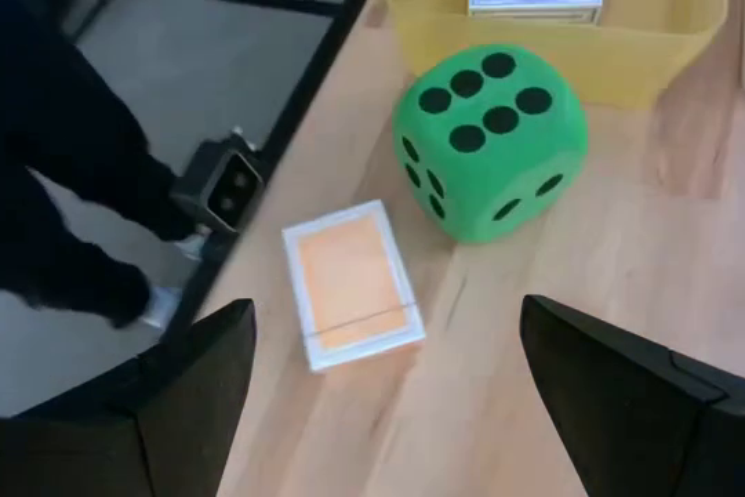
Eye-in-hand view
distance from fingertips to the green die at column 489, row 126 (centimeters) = 14.2
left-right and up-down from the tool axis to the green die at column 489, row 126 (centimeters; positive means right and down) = 5.3, -3.4
